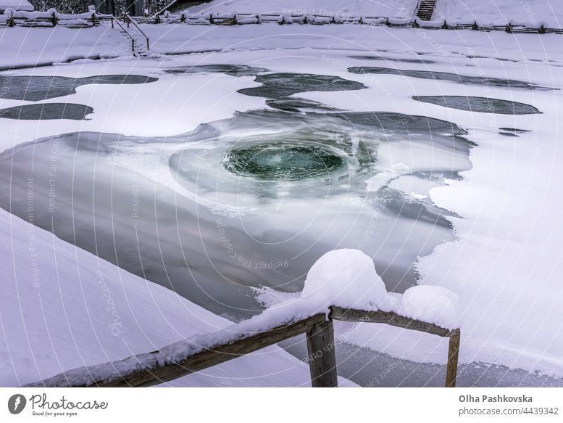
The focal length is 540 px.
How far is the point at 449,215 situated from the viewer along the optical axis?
26.8 feet

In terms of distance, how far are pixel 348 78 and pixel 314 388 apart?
18.8m

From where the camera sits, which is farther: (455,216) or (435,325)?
(455,216)

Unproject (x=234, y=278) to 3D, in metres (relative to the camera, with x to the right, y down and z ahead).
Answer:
(-0.55, 0.79, 6.40)

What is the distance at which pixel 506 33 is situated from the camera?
31.2 meters

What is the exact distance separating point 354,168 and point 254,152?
2102 mm

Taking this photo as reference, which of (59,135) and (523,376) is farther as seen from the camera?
(59,135)

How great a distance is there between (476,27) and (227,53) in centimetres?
1487

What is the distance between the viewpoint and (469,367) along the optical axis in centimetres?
506

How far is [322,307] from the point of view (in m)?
3.23

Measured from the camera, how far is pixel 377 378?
496 centimetres

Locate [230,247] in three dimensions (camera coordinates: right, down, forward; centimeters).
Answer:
(-66, 47, 710)

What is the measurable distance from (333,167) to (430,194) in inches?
76.5

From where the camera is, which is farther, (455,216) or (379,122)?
(379,122)

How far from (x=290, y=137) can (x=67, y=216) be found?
18.6 ft

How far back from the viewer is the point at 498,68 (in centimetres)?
2470

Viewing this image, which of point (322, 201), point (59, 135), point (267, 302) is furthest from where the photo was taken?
point (59, 135)

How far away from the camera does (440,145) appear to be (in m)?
11.7

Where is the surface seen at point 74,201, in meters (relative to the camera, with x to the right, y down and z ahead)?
(-3.14, -0.15, 8.24)

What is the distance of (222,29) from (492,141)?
2420 cm

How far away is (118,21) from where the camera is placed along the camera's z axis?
1148 inches

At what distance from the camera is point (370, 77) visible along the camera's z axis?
20.7 metres

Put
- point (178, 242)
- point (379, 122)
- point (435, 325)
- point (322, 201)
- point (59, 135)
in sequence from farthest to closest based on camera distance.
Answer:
point (379, 122) → point (59, 135) → point (322, 201) → point (178, 242) → point (435, 325)
